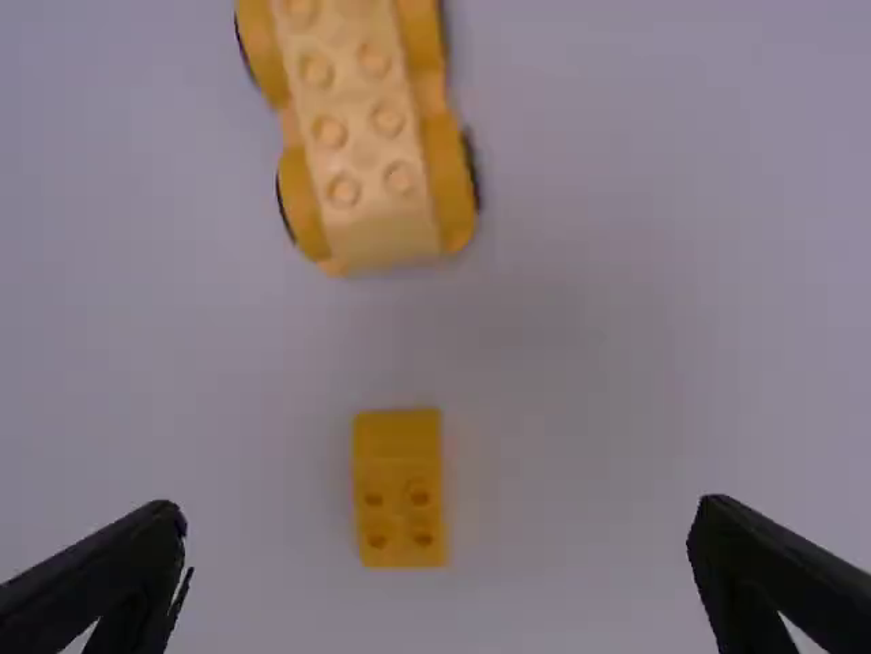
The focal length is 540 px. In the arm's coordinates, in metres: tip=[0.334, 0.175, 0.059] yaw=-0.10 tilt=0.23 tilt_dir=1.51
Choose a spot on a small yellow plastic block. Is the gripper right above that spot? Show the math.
Small yellow plastic block: pixel (398, 470)
Spot straight below the gripper: (444, 371)
Offset right in the image ≈ -0.015 m
Offset up in the image ≈ -0.025 m
Image right, in the arm's axes = (cos(yaw), sin(yaw)) = (cos(-0.10), sin(-0.10)) = (0.995, -0.100)
Image up, in the arm's axes = (-sin(yaw), cos(yaw)) = (0.100, 0.995)
Move = offset right × image right + offset up × image up = -0.015 × (0.995, -0.100) + (-0.025) × (0.100, 0.995) = (-0.017, -0.023) m
Target = tip + move = (0.334, 0.175) + (-0.017, -0.023) = (0.317, 0.152) m
Length of the move = √((-0.017)² + (-0.023)²) = 0.029 m
Lined up (within 0.02 m)? 0.029 ≥ 0.02, so no
